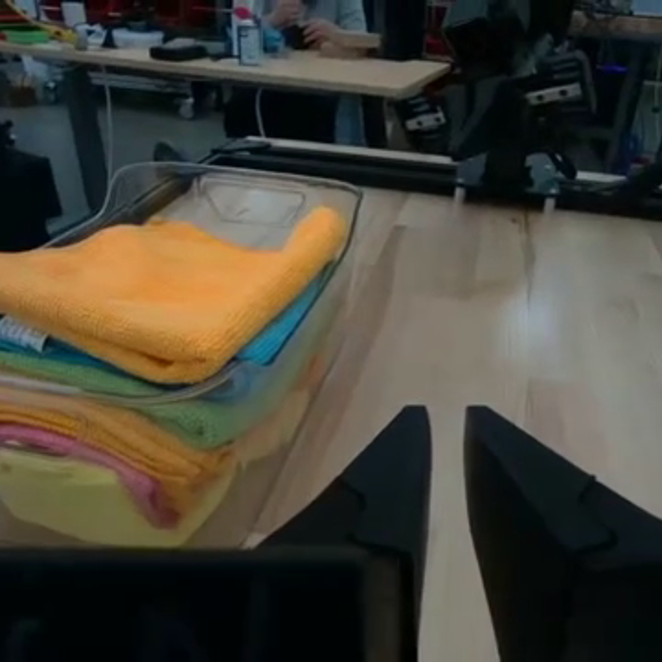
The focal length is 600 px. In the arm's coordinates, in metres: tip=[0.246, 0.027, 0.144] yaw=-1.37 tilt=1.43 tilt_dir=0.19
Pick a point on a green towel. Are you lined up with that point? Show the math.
Green towel: pixel (206, 422)
Going straight down, the gripper lands: below the image
Error right in the image ≈ -0.080 m
Error up in the image ≈ 0.097 m
Image right, in the arm's axes = (cos(yaw), sin(yaw)) = (cos(-1.37), sin(-1.37)) = (0.199, -0.980)
Image up, in the arm's axes = (-sin(yaw), cos(yaw)) = (0.980, 0.199)
Move = error right * image right + error up * image up = -0.080 * (0.199, -0.980) + 0.097 * (0.980, 0.199) = (0.079, 0.098) m
Goal = tip + move = (0.246, 0.027) + (0.079, 0.098) = (0.325, 0.125) m
Length of the move = sqrt(0.079^2 + 0.098^2) = 0.126 m
Lined up (within 0.02 m)? 0.126 >= 0.02, so no
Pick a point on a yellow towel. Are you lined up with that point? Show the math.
Yellow towel: pixel (142, 324)
Going straight down, the gripper lands: below the image
Error right in the image ≈ -0.105 m
Error up in the image ≈ 0.108 m
Image right, in the arm's axes = (cos(yaw), sin(yaw)) = (cos(-1.37), sin(-1.37)) = (0.199, -0.980)
Image up, in the arm's axes = (-sin(yaw), cos(yaw)) = (0.980, 0.199)
Move = error right * image right + error up * image up = -0.105 * (0.199, -0.980) + 0.108 * (0.980, 0.199) = (0.085, 0.124) m
Goal = tip + move = (0.246, 0.027) + (0.085, 0.124) = (0.331, 0.151) m
Length of the move = sqrt(0.085^2 + 0.124^2) = 0.150 m
Lined up (within 0.02 m)? 0.150 >= 0.02, so no
